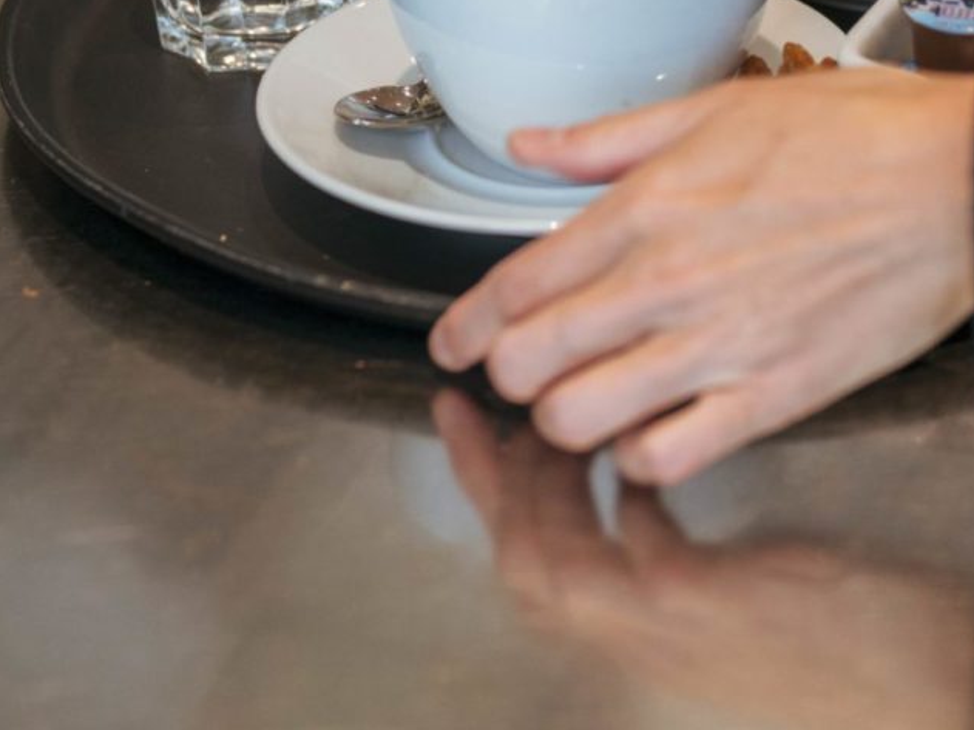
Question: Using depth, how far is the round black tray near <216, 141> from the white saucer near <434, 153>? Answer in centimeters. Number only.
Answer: 6.6

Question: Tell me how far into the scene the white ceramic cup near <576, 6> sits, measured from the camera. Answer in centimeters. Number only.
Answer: 101.3

